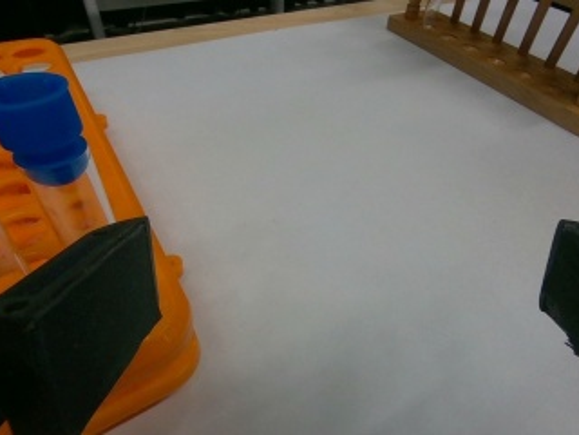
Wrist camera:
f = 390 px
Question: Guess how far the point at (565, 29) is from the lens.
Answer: Close to 32.4 centimeters.

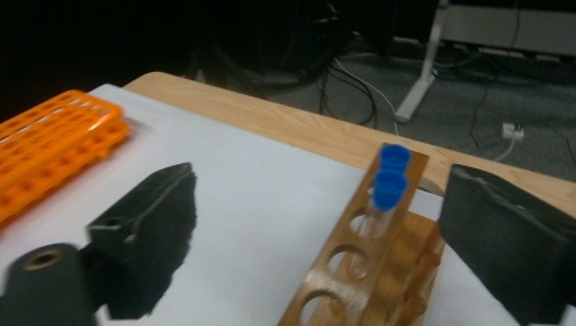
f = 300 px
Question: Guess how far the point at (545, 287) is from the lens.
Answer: Close to 5.9 centimeters.

